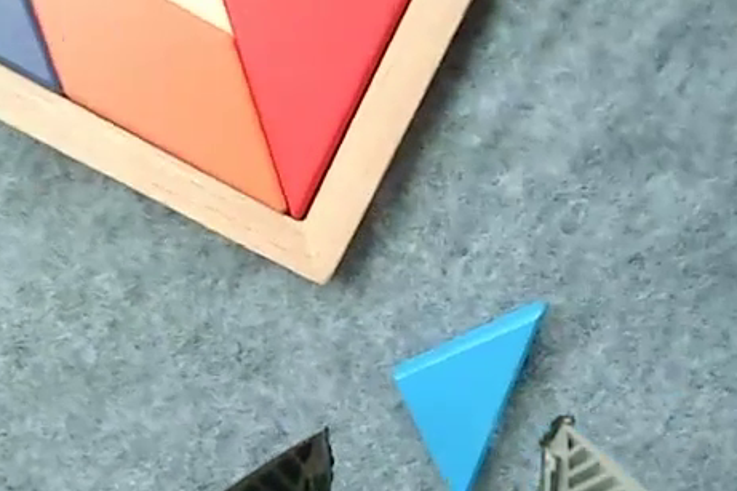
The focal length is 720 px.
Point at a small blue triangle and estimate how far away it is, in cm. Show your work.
Location: (469, 384)
Opposite edges: (404, 360), (505, 404)
Apparent size = √((505 - 404)² + (404 - 360)²) = 110 px
Actual size ≈ 2.3 cm
Depth = focal length × actual size / apparent size = 720 × 2.3 / 110 = 15.1 cm
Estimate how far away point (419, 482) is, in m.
0.164
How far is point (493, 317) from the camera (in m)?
0.153
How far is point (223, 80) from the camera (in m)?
0.137
